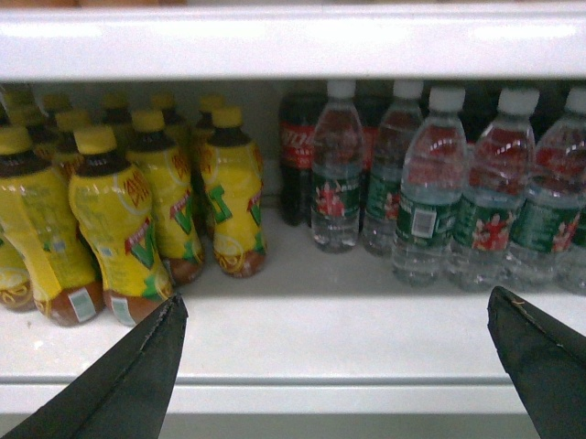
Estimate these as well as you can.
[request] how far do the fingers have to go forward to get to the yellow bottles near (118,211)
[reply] Approximately 20.4 cm.
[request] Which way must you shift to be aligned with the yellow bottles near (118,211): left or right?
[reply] Left.
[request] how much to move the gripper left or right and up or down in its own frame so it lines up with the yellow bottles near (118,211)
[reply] 16.5 cm left, 7.6 cm down.
